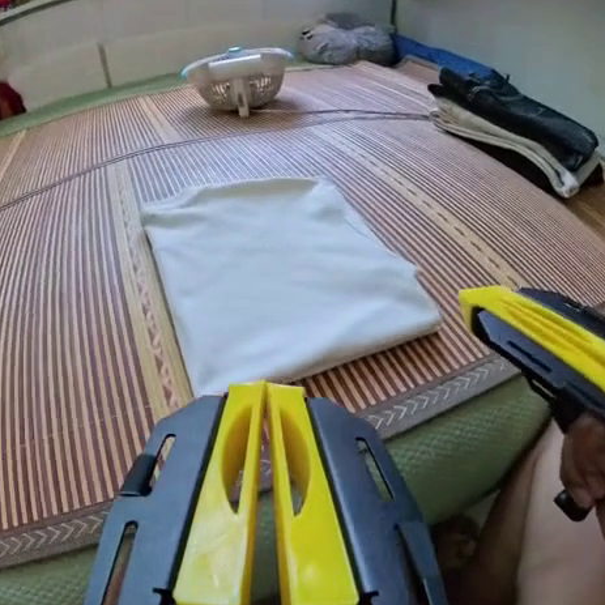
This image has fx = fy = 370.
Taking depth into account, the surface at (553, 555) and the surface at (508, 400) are 17.0 cm apart.
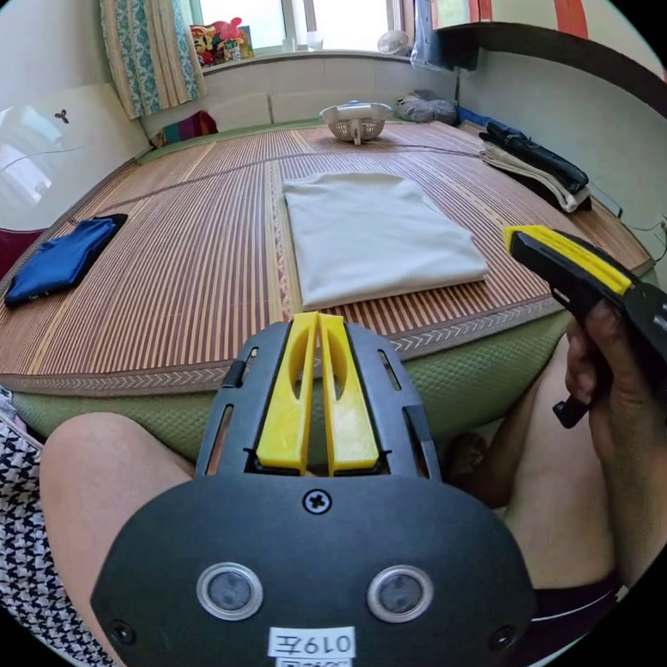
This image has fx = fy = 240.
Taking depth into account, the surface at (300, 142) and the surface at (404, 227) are 81.3 cm apart.
